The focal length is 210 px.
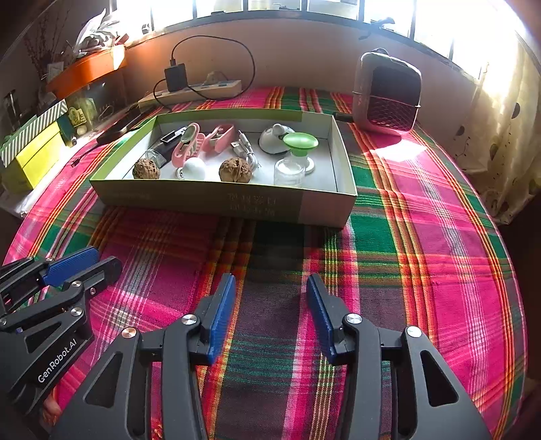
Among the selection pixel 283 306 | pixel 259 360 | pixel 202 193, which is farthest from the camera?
pixel 202 193

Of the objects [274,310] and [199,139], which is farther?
[199,139]

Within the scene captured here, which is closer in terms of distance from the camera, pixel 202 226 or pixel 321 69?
pixel 202 226

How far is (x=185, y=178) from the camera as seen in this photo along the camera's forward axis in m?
0.171

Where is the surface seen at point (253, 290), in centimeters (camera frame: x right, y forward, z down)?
(-1.0, 12.6, 4.0)

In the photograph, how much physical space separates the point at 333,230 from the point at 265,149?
0.120 m

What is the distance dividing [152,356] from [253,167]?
0.559 feet

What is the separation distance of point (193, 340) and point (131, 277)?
0.095 meters

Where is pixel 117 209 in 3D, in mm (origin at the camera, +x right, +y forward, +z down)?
(-153, 169, -18)

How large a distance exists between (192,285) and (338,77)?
0.544m

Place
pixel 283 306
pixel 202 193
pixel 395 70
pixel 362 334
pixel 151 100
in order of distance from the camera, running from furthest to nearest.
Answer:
pixel 151 100 → pixel 395 70 → pixel 202 193 → pixel 283 306 → pixel 362 334

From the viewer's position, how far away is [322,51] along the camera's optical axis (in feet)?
1.166

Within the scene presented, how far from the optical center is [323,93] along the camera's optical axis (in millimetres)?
417

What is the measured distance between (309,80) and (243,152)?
38.1 cm

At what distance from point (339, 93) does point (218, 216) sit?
1.566ft

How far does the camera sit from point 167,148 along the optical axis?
200mm

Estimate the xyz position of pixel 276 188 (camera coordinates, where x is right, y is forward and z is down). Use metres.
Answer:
(0.004, 0.133, -0.025)

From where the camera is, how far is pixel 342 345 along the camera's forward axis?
66 millimetres

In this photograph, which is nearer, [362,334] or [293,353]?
[362,334]

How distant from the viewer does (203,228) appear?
0.156 meters

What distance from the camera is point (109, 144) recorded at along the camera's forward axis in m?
0.272

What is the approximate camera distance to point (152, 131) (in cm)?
23.3

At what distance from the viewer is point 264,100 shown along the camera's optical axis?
358 mm
